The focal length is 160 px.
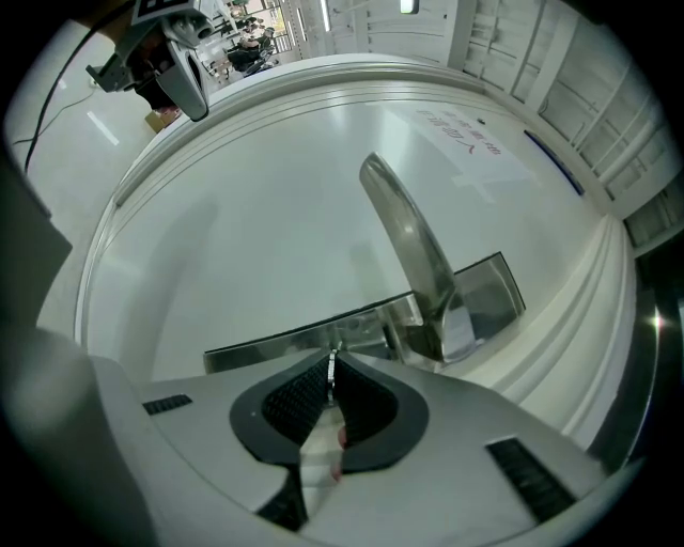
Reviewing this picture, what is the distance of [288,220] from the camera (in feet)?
0.565

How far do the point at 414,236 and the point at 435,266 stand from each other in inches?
0.75

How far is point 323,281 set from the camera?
0.145 meters

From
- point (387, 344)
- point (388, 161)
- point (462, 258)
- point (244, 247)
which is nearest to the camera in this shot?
point (387, 344)

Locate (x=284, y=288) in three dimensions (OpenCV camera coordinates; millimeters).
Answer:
(-52, 18, 146)

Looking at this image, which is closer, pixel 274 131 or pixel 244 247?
pixel 244 247

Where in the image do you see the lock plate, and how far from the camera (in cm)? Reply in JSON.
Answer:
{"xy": [279, 345], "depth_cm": 12.5}

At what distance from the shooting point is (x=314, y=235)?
6.39 inches

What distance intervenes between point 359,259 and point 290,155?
0.208 meters

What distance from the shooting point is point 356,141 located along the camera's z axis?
0.215 m

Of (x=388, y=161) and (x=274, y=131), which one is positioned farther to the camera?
(x=274, y=131)

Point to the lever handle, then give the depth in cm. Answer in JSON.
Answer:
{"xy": [412, 251], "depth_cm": 8.1}

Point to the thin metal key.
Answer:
[331,365]

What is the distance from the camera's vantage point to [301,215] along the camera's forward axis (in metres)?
0.173

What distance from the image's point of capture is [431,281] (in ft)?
0.241

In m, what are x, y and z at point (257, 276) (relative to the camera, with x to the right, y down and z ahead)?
(-0.085, 0.006, 0.153)

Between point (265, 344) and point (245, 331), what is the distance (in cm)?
2.7

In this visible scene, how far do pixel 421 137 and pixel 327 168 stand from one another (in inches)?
7.19

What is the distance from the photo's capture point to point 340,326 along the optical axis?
126mm

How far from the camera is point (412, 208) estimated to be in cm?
8.1
